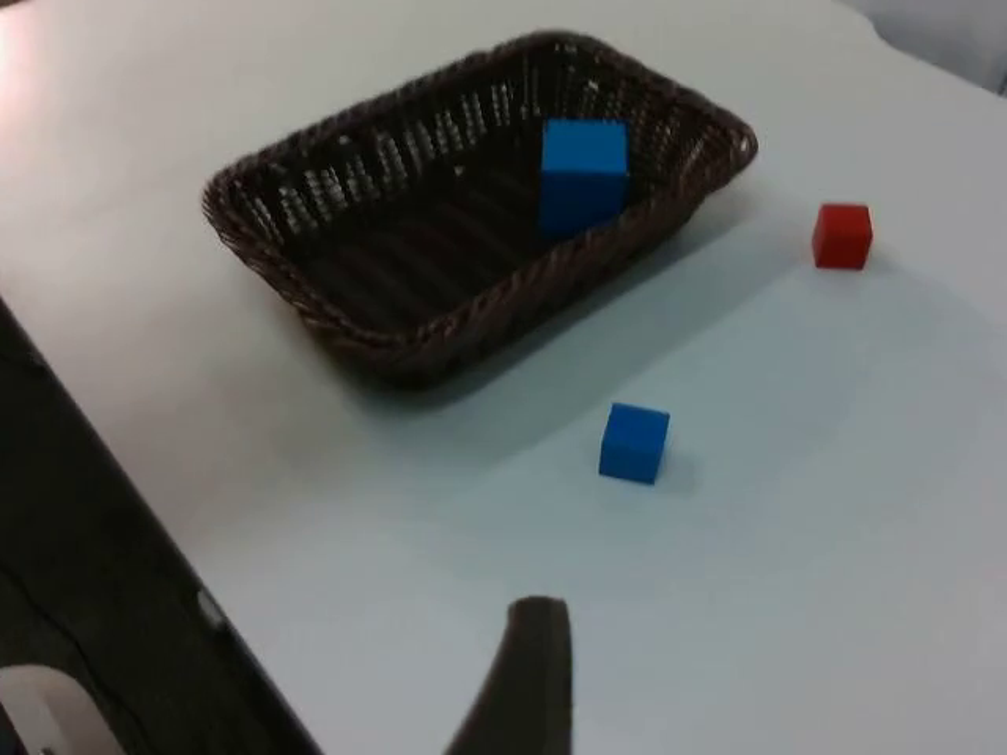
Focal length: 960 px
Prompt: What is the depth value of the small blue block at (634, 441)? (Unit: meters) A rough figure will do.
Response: 0.46

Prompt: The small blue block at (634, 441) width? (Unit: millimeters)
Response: 29

